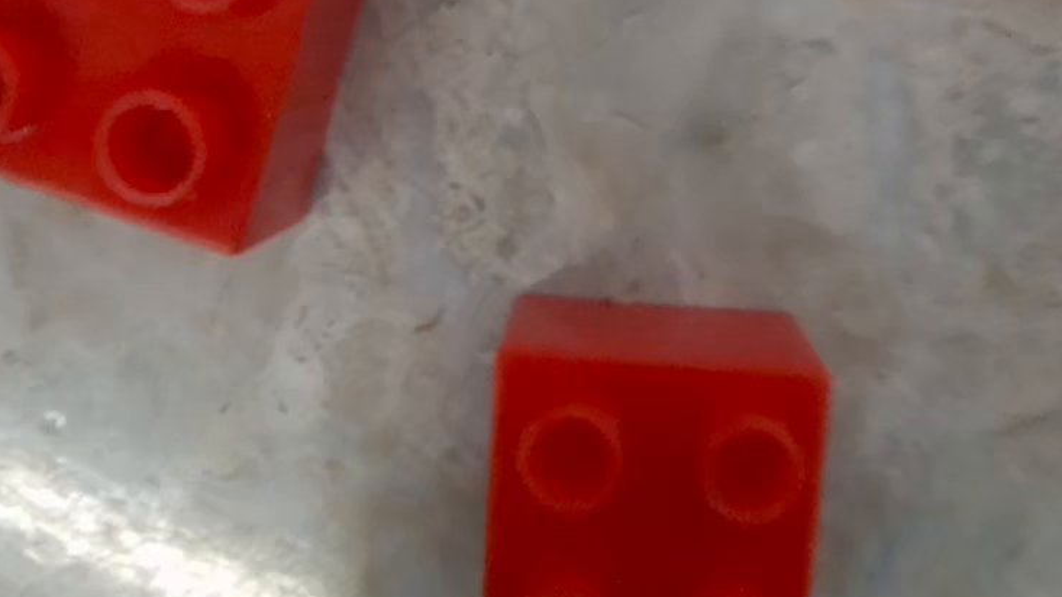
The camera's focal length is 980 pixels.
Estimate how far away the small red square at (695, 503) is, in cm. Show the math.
Physical span ≈ 3.1 cm
Edge pixels: (489, 489), (820, 513)
Span in the image = sqrt((820 - 489)^2 + (513 - 489)^2) = 332 px
Distance = focal length * physical span / span in the image = 980 * 3.1 / 332 = 9.2 cm
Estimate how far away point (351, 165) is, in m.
0.108
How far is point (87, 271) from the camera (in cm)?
10.8
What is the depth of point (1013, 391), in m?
0.114
